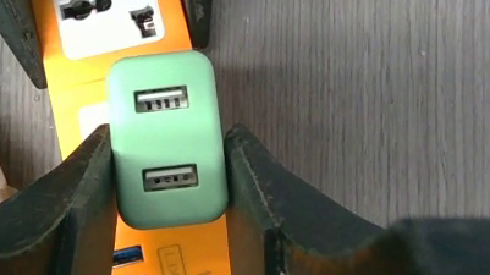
**Question:** I'd like to know the width of the teal plug. Report lengths in inches. No need to be exact. Answer in a sentence.
**Answer:** The real-world width of the teal plug is close to 1 in.

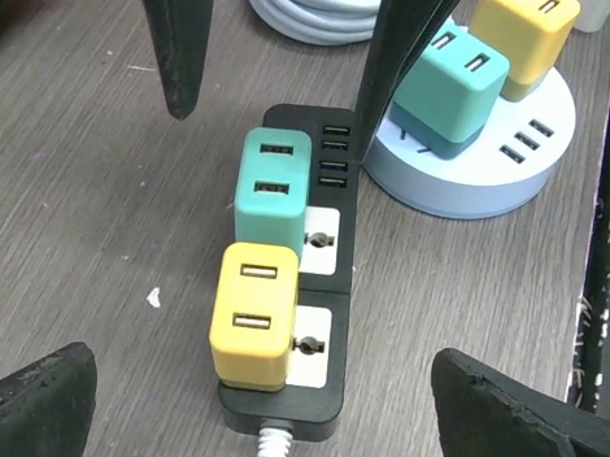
**Question:** I'd like to know the width of the yellow plug located at (258, 271). Report lengths in inches. No need to be exact. Answer in a sentence.
**Answer:** The real-world width of the yellow plug located at (258, 271) is close to 1 in.

